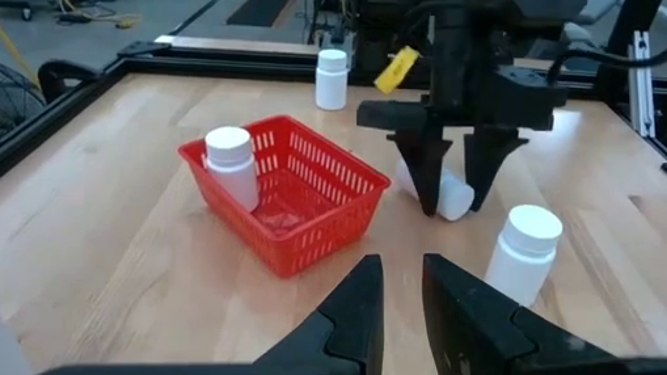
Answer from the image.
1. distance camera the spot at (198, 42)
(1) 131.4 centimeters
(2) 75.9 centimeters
2
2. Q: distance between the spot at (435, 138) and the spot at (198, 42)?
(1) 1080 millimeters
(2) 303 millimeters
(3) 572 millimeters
3
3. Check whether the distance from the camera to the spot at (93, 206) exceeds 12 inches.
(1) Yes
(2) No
1
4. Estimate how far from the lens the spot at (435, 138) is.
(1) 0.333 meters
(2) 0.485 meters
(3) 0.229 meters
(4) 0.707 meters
1
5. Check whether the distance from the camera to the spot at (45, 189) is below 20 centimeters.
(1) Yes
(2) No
2
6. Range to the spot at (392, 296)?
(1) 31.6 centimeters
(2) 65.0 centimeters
1
